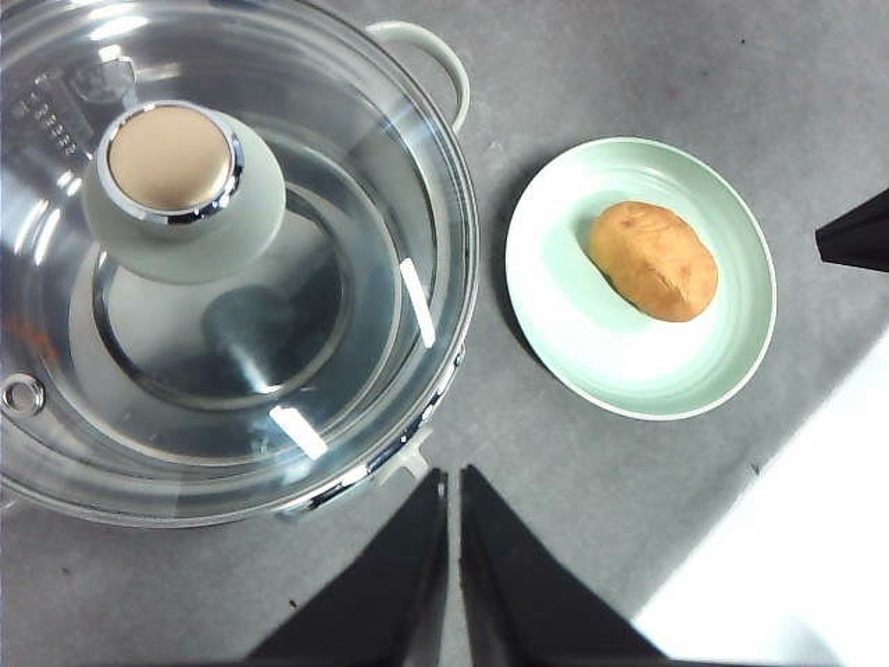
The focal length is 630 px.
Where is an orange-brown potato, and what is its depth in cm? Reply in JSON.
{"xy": [653, 259], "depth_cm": 42.0}
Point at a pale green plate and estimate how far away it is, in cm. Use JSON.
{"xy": [556, 307], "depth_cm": 44.8}
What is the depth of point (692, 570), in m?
0.43
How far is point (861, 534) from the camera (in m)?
0.46
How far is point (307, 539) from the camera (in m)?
0.38
